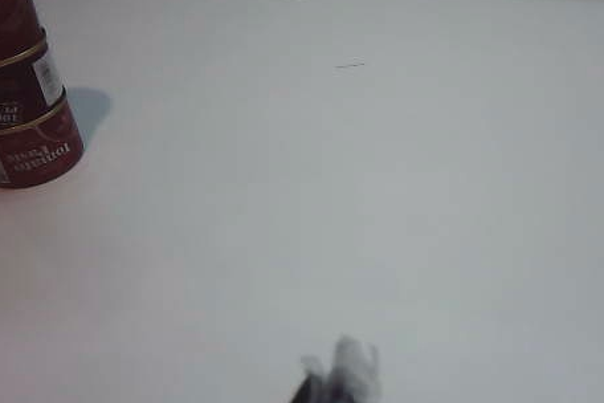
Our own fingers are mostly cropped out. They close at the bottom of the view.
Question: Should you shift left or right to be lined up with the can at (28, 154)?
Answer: Pretty sure it's left.

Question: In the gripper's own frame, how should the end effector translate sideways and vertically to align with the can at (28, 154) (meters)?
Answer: It's 0.178 meters left and 0.084 meters down in the gripper's frame.

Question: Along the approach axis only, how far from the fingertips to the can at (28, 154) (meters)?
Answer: Looks like 0.200 meters.

